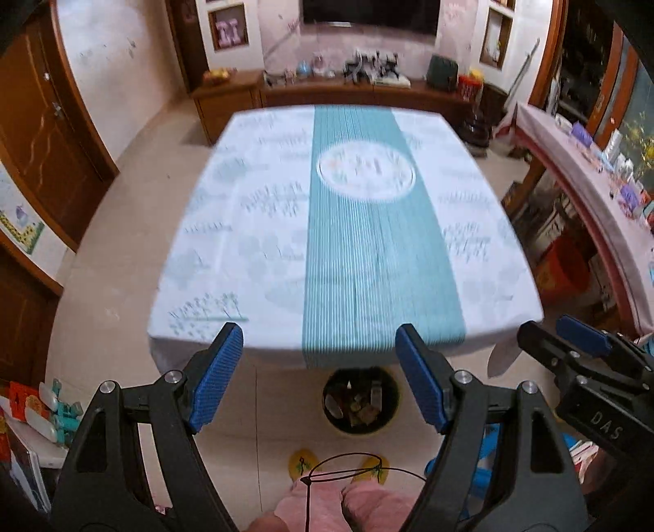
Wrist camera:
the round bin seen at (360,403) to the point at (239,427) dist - 475 millimetres
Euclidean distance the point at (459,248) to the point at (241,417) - 914 millimetres
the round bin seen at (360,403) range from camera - 691 millimetres
